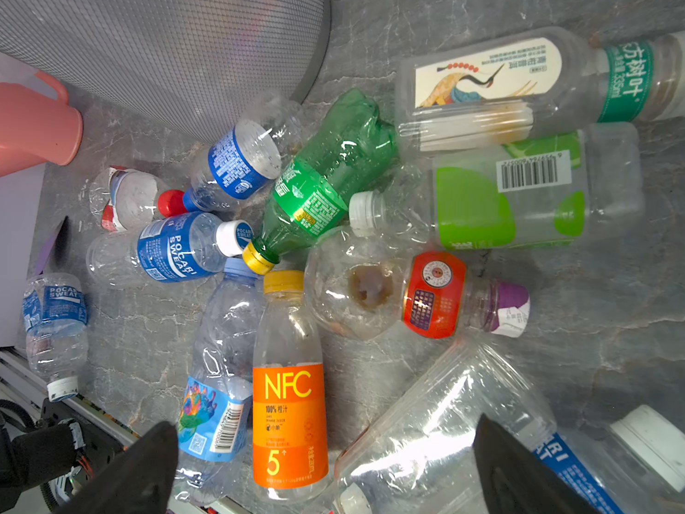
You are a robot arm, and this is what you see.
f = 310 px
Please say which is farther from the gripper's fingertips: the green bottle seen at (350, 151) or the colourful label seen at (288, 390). the green bottle
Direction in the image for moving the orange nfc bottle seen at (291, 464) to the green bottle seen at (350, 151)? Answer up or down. up
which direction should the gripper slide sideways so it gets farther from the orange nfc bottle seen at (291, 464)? right
